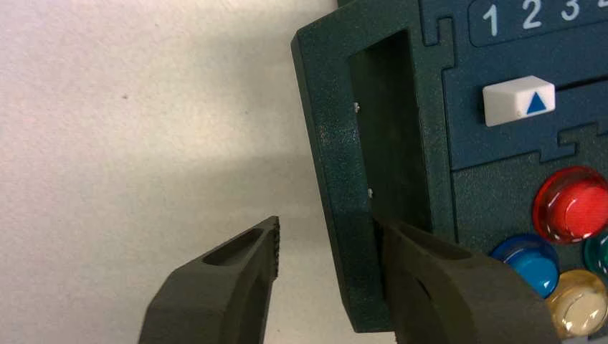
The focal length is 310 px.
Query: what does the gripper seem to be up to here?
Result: gripping or moving a dark box
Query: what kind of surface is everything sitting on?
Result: plain, light-coloured flat surface
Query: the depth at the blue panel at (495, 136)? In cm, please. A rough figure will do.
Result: It's roughly 11cm from the lens.
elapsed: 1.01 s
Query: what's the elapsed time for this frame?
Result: 1.01 s
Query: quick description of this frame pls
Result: Two dark gripper fingers are at the edge of a dark box with a handle-like opening, a white slider with a blue triangle, printed numbers and several coloured round buttons, on a pale surface.
